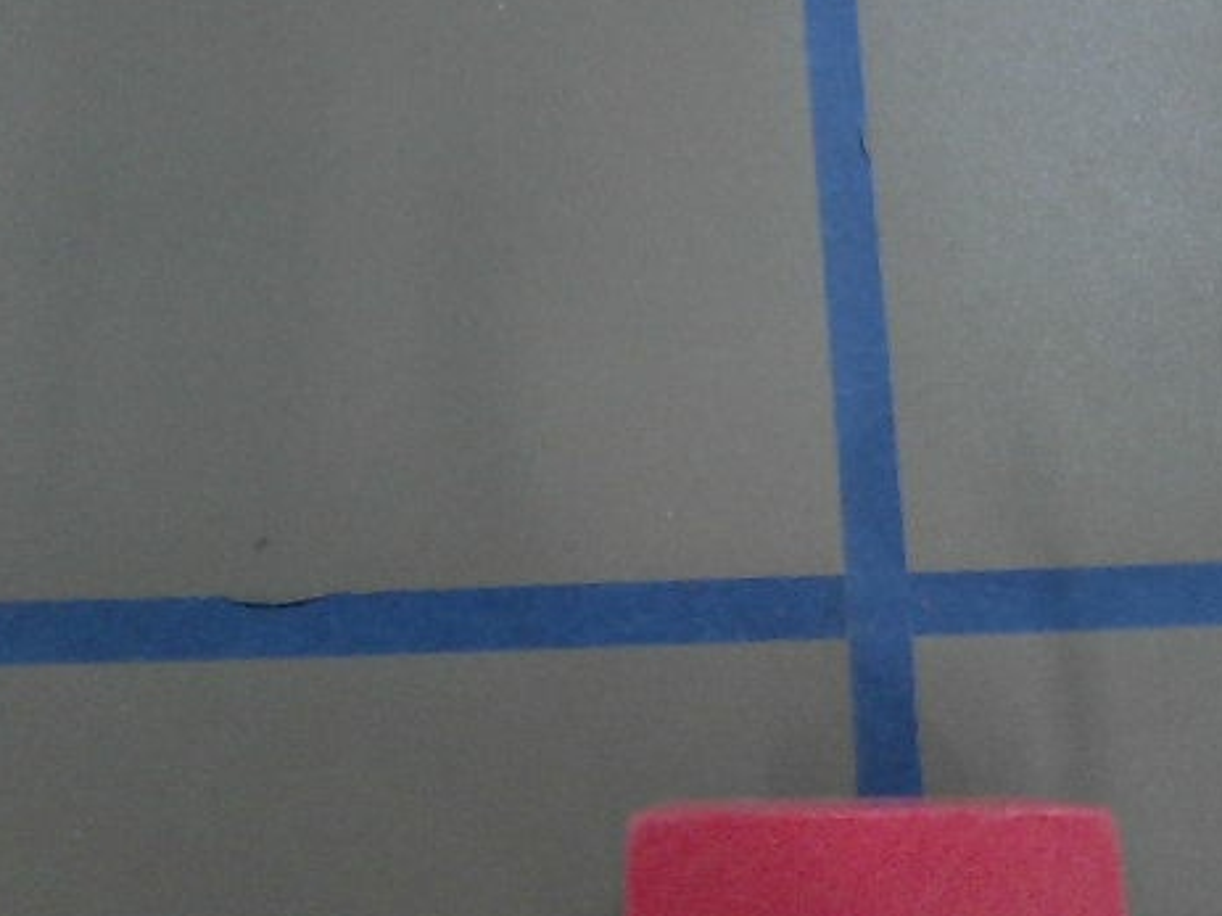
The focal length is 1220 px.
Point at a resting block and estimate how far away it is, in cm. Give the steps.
Location: (888, 898)
Edges: (629, 900), (1123, 900)
Apparent size = 1123 - 629 = 494 px
Actual size ~ 5.9 cm
Depth = focal length * actual size / apparent size = 1220 * 5.9 / 494 = 14.6 cm
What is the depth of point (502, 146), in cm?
22.2
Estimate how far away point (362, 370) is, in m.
0.208
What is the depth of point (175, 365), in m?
0.209
